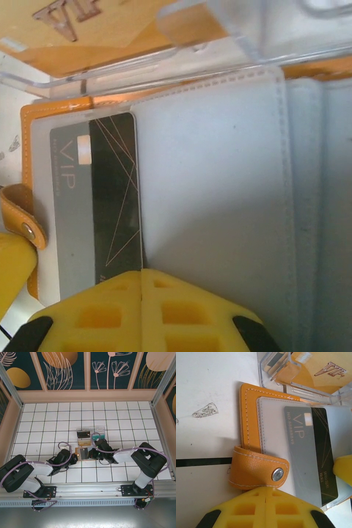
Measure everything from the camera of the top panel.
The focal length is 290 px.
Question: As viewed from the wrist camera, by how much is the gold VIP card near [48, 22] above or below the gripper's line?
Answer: up 0.076 m

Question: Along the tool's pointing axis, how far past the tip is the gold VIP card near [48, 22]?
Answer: about 0.032 m

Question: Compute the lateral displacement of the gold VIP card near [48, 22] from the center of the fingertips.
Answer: left 0.029 m

